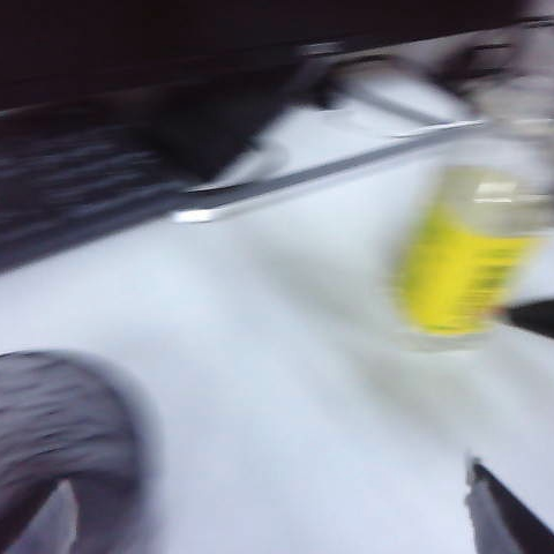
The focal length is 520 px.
Lining up the fingers on the black monitor at (x=12, y=52) means moving them 15.7 centimetres left and 4.9 centimetres up.
The straight-line distance between the gripper tips and the bottle at (x=478, y=230) is 19.5 centimetres.
Along where the gripper points, the separation between its tips and the black monitor at (x=12, y=52) is 23.8 centimetres.
